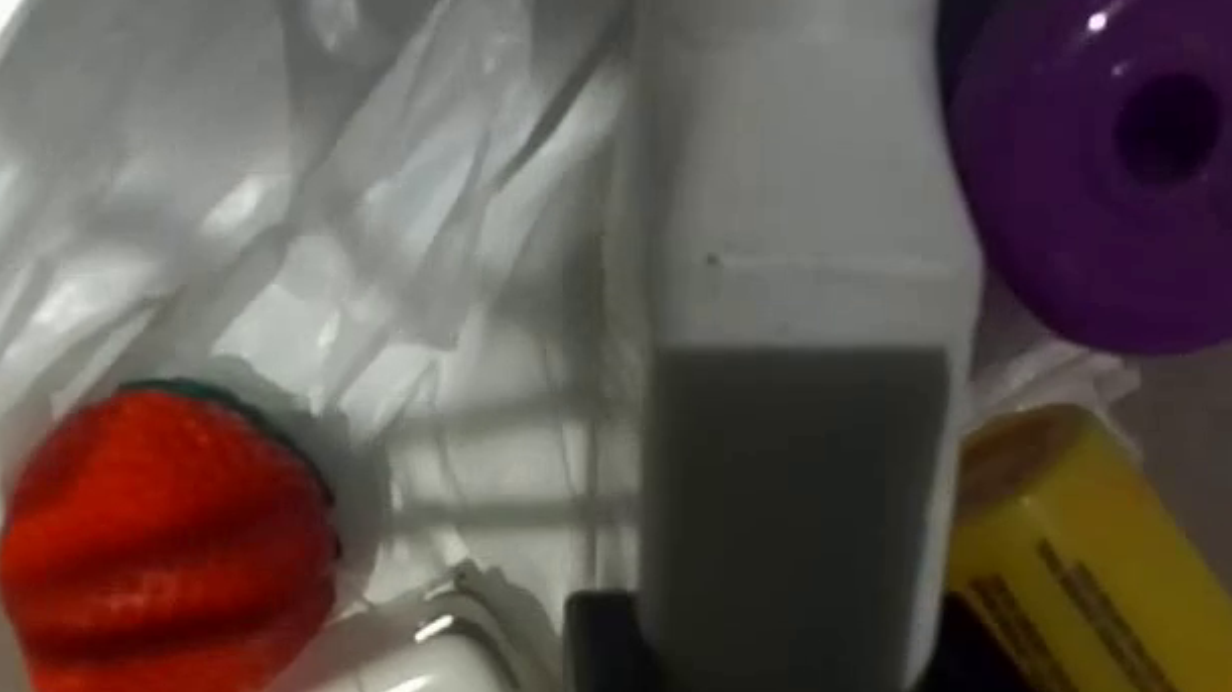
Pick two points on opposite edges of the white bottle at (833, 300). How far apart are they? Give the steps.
Actual span ≈ 3.0 cm
Edges: (648, 303), (978, 299)
Apparent span = sqrt((978 - 648)^2 + (303 - 299)^2) = 330 px
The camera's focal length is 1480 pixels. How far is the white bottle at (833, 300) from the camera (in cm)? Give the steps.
Depth = focal length * actual span / apparent span = 1480 * 3.0 / 330 = 13.5 cm
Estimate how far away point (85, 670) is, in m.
0.19
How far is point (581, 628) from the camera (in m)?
0.16
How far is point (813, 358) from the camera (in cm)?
13.3
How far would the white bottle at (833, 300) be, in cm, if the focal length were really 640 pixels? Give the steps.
Depth = focal length * actual span / apparent span = 640 * 3.0 / 330 = 5.8 cm
